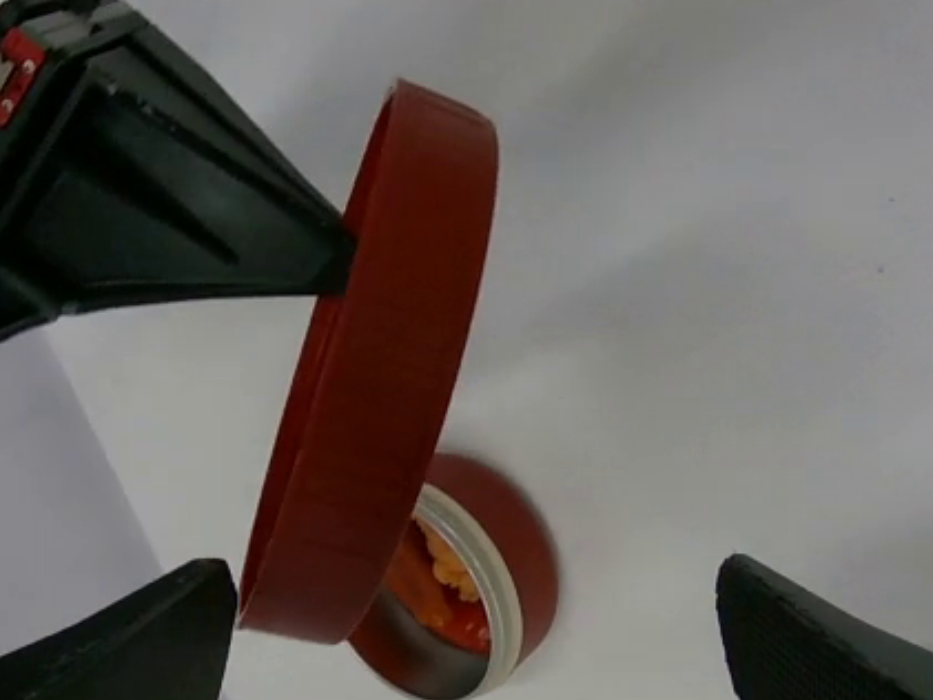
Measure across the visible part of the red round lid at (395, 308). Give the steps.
Actual size ≈ 11.1 cm
Opposite edges: (298, 636), (456, 106)
Apparent size = √((456 - 298)² + (636 - 106)²) = 553 px
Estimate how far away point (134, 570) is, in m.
0.655
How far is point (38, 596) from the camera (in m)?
0.605
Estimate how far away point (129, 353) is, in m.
0.575
